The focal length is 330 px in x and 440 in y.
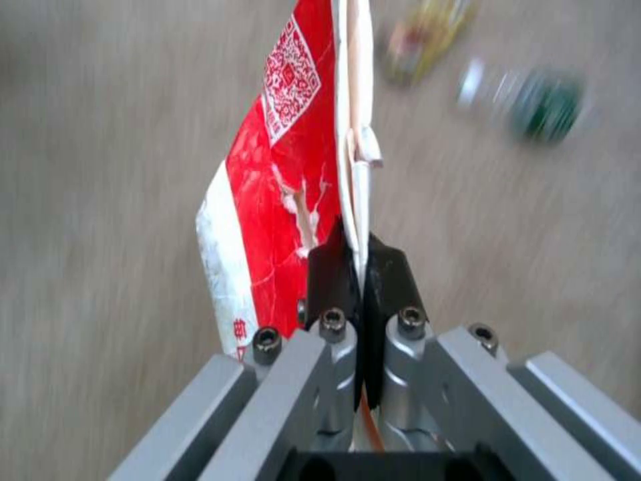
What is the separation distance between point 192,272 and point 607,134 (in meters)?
0.690

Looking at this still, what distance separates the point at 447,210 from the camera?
0.416 metres

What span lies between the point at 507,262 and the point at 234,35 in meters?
0.439

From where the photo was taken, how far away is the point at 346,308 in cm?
9.8

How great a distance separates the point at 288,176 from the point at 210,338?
7.07 inches

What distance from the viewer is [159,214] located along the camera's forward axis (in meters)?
0.335

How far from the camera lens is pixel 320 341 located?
8.2 cm

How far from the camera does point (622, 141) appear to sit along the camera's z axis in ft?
1.838

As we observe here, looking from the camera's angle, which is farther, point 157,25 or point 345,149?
point 157,25

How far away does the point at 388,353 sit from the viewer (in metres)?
0.091

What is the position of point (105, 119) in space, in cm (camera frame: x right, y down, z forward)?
(-24.5, -10.5, 36.7)

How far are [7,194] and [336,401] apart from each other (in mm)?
384

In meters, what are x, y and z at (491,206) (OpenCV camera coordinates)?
(0.229, -0.036, 0.435)

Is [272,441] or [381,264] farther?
[381,264]

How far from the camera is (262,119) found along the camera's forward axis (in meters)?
0.171

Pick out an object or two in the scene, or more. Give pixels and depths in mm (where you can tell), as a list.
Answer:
- snack wrapper (427, 33)
- small bottle (533, 103)
- red-and-white carton (280, 181): 169 mm

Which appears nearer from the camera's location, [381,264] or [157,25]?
[381,264]

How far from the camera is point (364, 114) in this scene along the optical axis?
0.116 m
